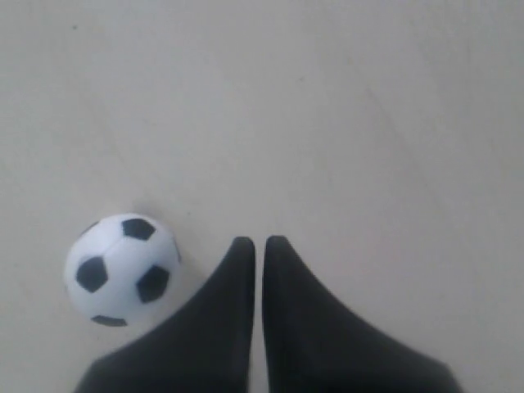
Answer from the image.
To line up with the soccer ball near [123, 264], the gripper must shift left.
